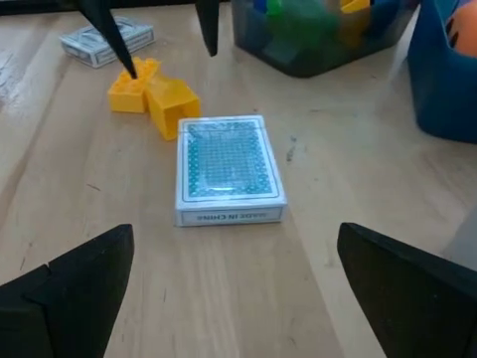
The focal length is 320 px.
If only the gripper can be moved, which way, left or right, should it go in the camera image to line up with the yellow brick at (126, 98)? Left.
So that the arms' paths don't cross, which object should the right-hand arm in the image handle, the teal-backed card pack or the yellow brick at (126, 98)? The teal-backed card pack.
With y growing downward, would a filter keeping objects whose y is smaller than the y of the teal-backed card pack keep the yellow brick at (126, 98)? Yes.
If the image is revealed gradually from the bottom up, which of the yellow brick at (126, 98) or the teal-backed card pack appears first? The teal-backed card pack.
